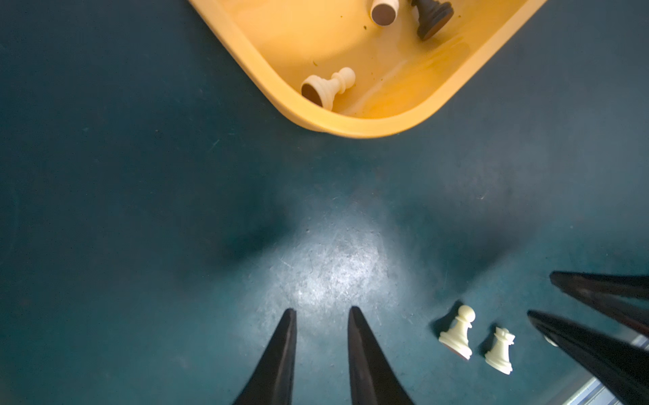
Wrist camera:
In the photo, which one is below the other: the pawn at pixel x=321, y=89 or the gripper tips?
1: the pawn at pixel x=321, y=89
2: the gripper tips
2: the gripper tips
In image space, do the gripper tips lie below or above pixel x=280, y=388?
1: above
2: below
1: above
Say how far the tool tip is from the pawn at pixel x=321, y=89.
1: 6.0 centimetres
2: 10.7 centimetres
2: 10.7 centimetres
